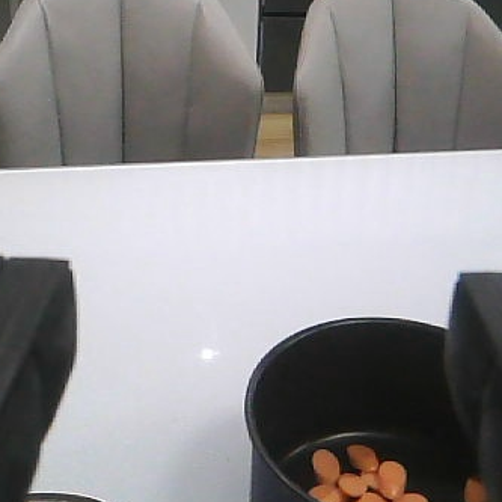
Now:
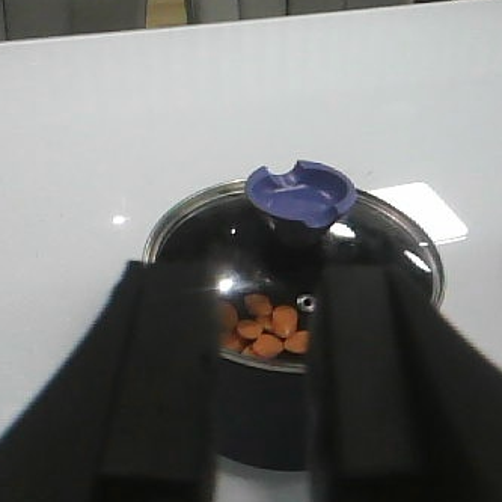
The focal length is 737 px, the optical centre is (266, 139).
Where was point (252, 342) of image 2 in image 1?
[355, 501]
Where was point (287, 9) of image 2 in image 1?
[394, 148]
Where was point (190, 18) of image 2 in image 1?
[298, 153]
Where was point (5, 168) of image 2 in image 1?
[111, 287]
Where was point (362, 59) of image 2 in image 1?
[474, 201]
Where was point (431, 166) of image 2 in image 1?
out of view
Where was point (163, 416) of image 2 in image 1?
on the gripper
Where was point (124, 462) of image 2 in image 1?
on the gripper
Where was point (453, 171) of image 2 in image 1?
out of view
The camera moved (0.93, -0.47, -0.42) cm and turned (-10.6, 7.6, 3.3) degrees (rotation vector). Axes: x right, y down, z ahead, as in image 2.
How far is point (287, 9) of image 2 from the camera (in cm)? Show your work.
Match in image 1: (394, 148)
Lens distortion: small
With the camera's turn undone = (394, 148) rotated by (10.6, -7.6, -3.3) degrees = (292, 6)
Shift in x = 292 - 287 = 5 px, too small to triangulate
Depth by eye: about 147.9 cm
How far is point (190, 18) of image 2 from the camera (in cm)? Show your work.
Match in image 1: (298, 153)
Lens distortion: small
With the camera's turn undone = (298, 153) rotated by (10.6, -7.6, -3.3) degrees = (196, 16)
Shift in x = 196 - 190 = 6 px, too small to triangulate
Depth by eye: about 131.2 cm
